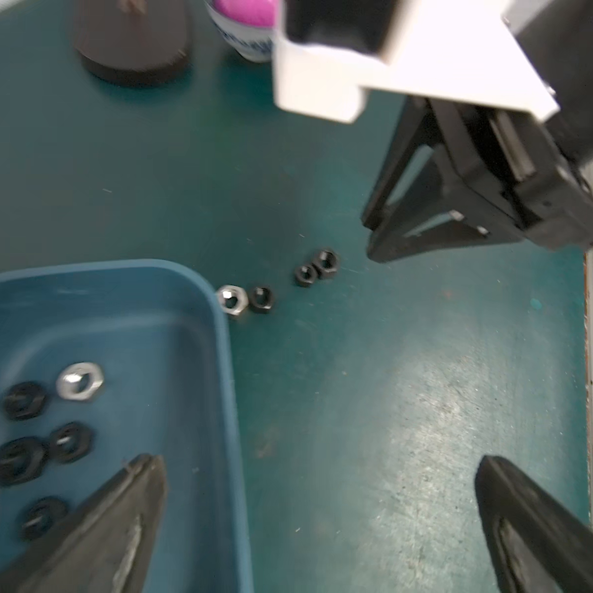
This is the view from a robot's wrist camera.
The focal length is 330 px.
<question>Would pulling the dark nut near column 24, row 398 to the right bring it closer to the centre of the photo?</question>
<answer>yes</answer>
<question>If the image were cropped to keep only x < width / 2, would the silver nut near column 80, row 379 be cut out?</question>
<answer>no</answer>
